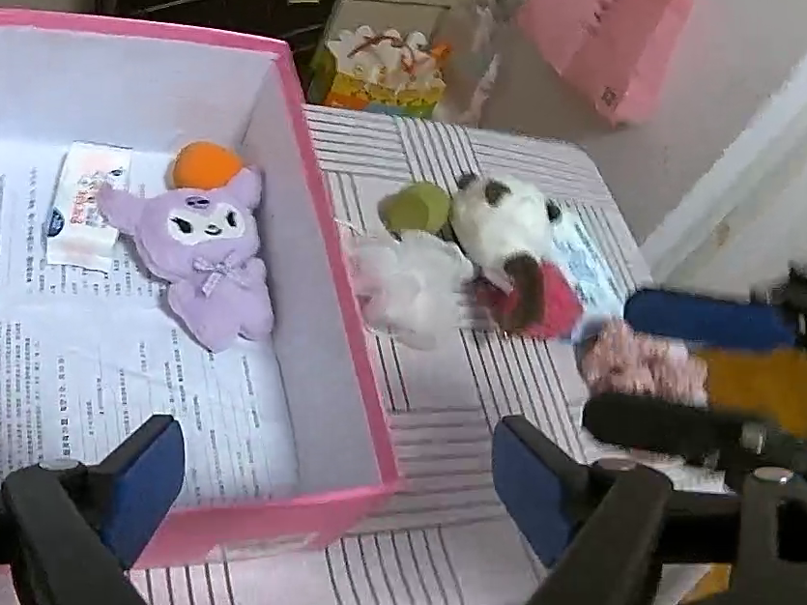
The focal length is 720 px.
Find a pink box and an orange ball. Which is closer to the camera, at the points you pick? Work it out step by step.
Pink box: at (20, 72), depth ≈ 39.1 cm
Orange ball: at (203, 163), depth ≈ 43.8 cm
Depths: 39.1 < 43.8
Closer: pink box
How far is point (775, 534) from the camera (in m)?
0.069
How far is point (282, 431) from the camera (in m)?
0.382
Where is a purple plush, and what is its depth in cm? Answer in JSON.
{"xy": [197, 238], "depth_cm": 40.0}
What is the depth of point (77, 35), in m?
0.381
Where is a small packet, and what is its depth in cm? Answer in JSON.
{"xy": [79, 238], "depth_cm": 39.1}
